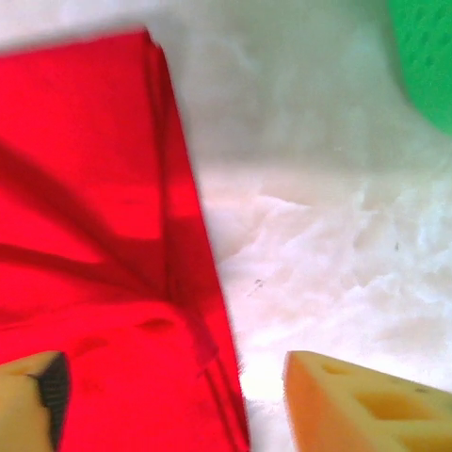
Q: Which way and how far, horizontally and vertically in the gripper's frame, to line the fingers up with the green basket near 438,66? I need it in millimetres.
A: right: 82 mm, up: 69 mm
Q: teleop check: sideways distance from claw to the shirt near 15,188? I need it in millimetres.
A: left: 67 mm
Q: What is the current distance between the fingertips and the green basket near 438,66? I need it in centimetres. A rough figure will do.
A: about 12 cm
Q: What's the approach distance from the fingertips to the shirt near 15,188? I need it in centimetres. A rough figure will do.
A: about 8 cm
